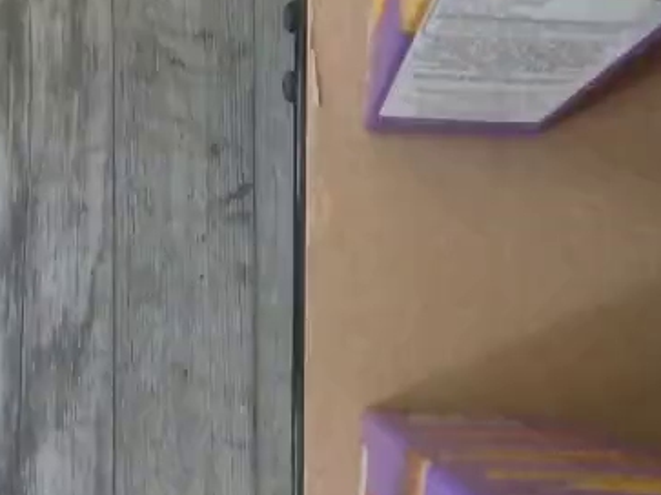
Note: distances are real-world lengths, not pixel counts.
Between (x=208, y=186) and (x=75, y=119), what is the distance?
0.049m

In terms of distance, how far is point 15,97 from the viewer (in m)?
0.370

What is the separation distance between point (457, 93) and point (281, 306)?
0.136m

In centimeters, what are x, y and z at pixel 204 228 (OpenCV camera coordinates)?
(-4.2, -0.6, 37.1)

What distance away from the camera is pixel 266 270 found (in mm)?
371

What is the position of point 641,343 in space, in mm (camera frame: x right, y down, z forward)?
(86, 26, 304)

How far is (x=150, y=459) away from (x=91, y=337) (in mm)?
45

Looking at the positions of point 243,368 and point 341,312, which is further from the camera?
point 243,368

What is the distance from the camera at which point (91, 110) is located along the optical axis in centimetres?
37.2

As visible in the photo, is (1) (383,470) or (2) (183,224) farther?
(2) (183,224)

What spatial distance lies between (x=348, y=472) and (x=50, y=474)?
118 mm

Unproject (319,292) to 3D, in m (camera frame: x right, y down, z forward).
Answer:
(-0.003, 0.012, 0.303)

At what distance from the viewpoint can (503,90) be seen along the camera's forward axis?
0.249 metres

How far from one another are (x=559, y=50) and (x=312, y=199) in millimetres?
106

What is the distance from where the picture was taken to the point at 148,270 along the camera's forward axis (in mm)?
369

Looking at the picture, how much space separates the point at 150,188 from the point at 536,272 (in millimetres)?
138

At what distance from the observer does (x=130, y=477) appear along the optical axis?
0.363 meters

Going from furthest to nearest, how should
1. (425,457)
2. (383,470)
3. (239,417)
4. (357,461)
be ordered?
(239,417) → (357,461) → (383,470) → (425,457)

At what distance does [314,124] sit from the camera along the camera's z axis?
30.7 cm

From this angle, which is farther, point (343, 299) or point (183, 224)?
point (183, 224)

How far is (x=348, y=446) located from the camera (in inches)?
11.76

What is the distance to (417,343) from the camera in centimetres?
30.2

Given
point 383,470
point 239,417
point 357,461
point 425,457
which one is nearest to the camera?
point 425,457
